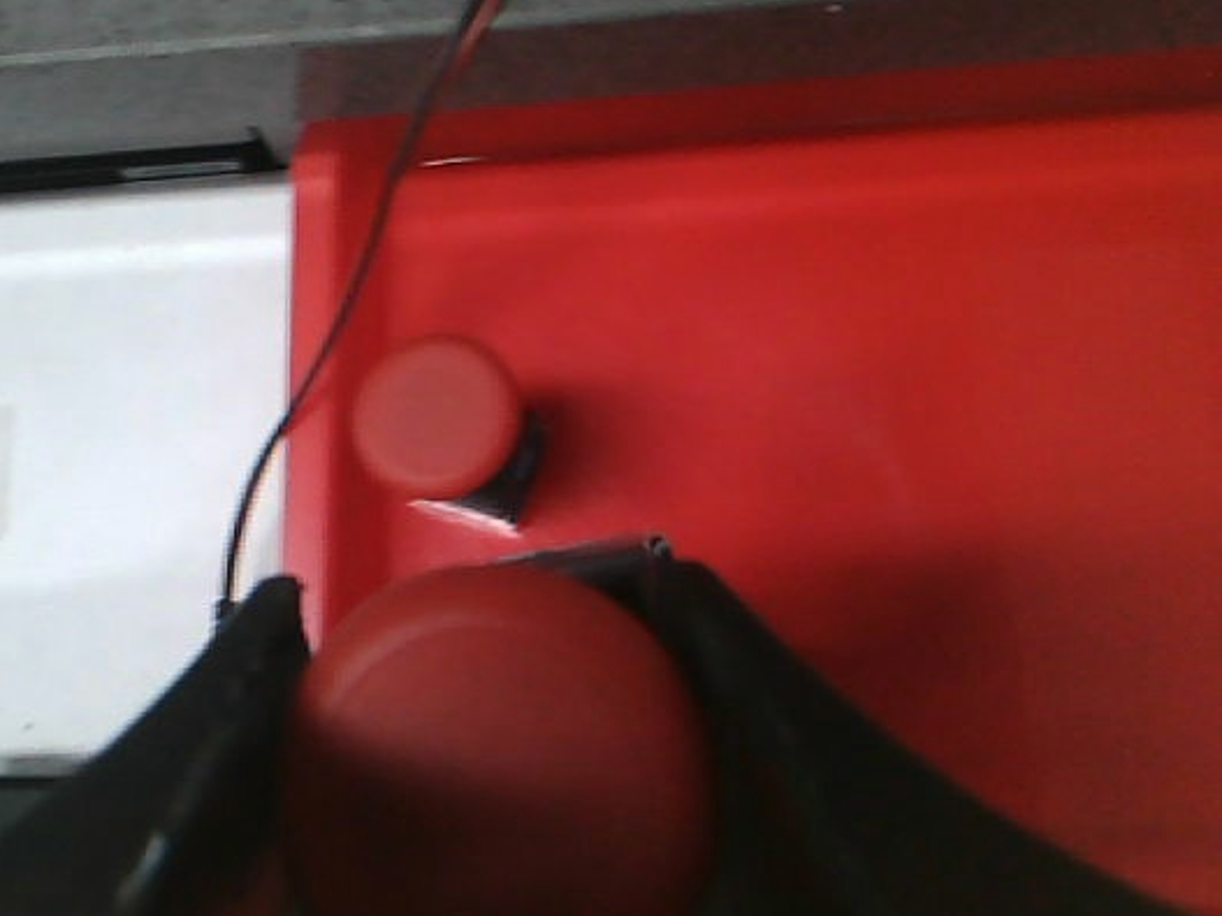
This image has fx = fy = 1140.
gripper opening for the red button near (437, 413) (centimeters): 3.8
